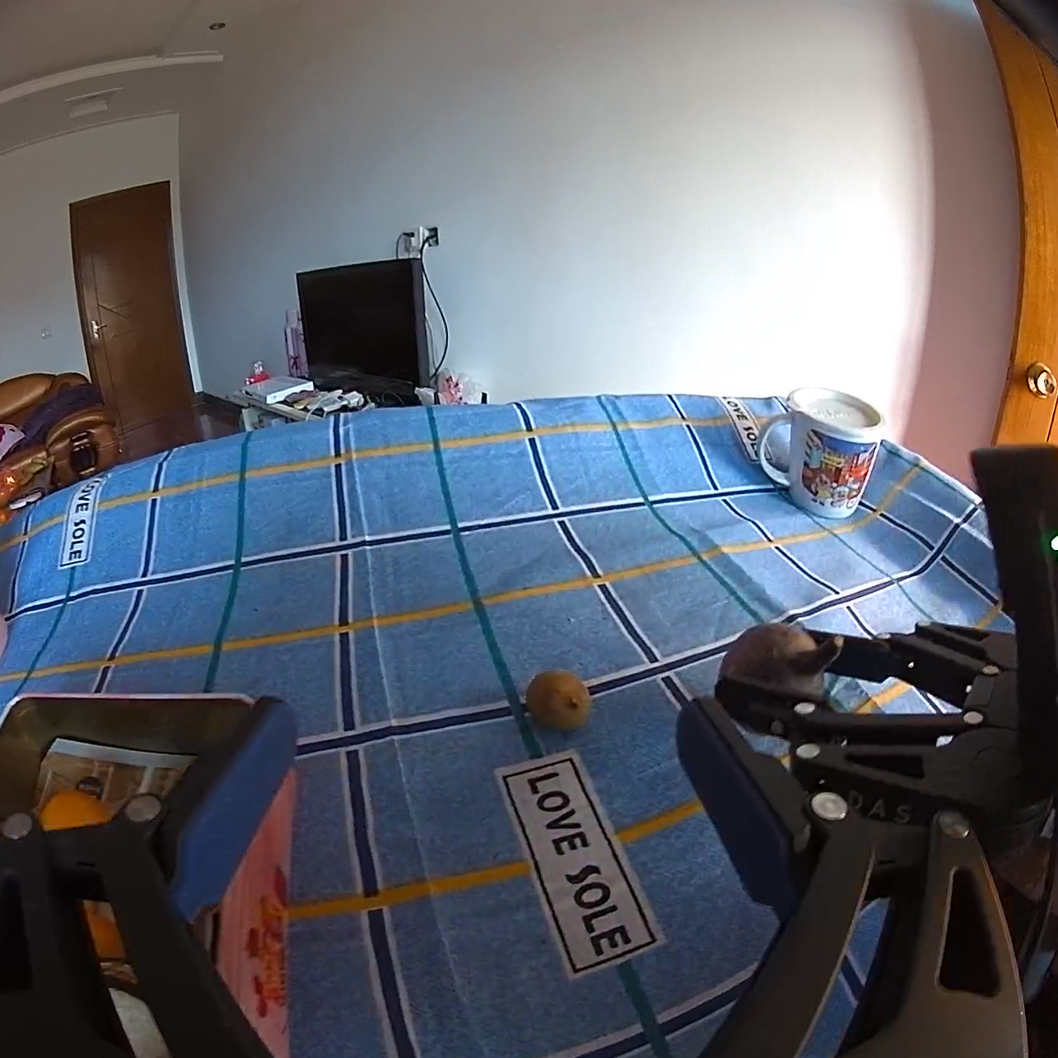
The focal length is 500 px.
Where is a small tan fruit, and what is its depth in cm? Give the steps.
Location: (555, 696)
Opposite edges: (527, 692), (591, 707)
Span in pixels = sqrt((591 - 527)^2 + (707 - 692)^2) = 66 px
True span ≈ 2.8 cm
Depth = focal length * true span / span in pixels = 500 * 2.8 / 66 = 21.2 cm
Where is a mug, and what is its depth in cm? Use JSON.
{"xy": [834, 429], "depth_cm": 32.5}
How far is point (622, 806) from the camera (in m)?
0.18
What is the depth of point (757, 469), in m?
0.42
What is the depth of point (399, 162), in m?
1.34
